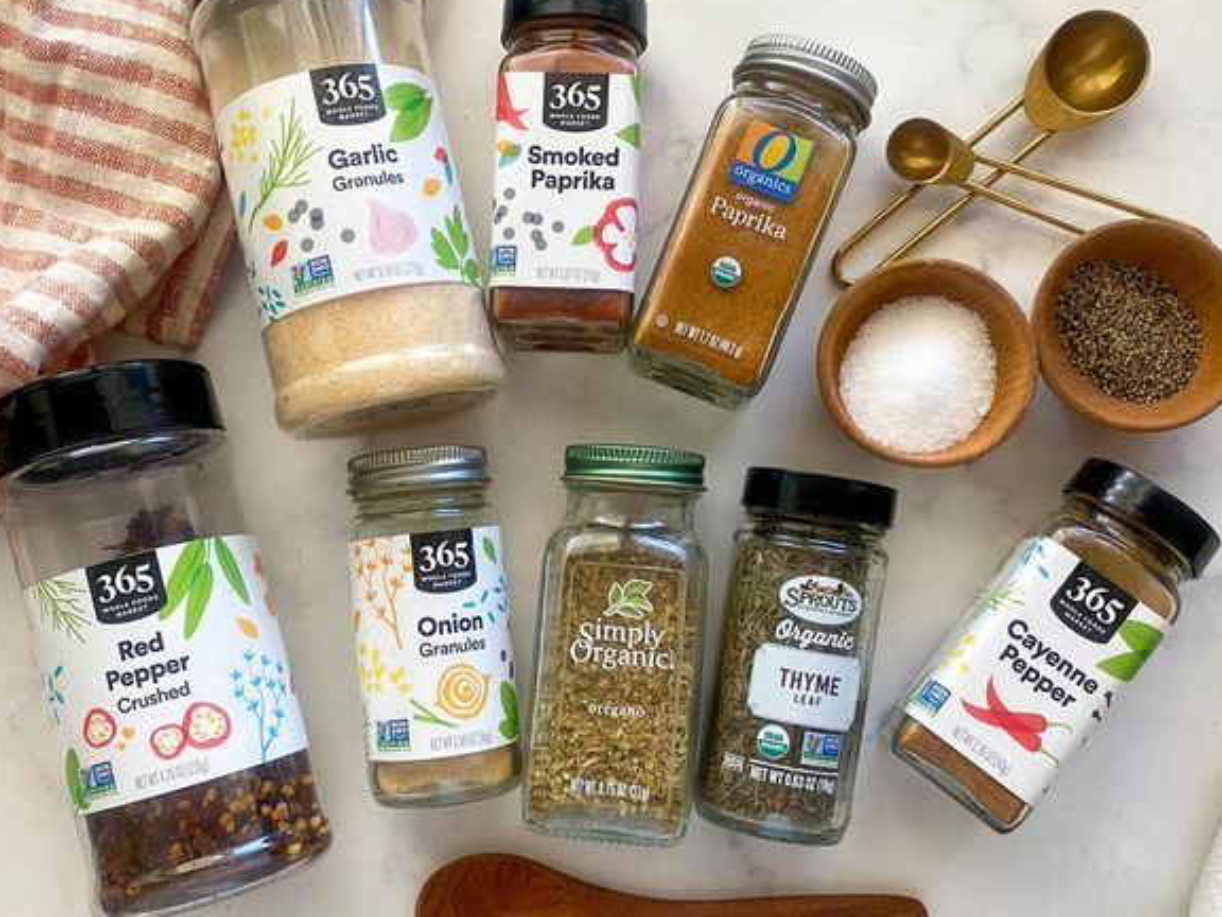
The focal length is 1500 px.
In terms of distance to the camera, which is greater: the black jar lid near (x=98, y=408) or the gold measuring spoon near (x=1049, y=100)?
The more distant is the gold measuring spoon.
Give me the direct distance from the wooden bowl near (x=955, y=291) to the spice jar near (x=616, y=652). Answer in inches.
I get 5.8 in.
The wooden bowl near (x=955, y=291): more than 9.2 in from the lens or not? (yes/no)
yes
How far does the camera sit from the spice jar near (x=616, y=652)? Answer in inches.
It's 16.2 in away.
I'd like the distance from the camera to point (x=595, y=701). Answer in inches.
About 16.3 in from the camera.
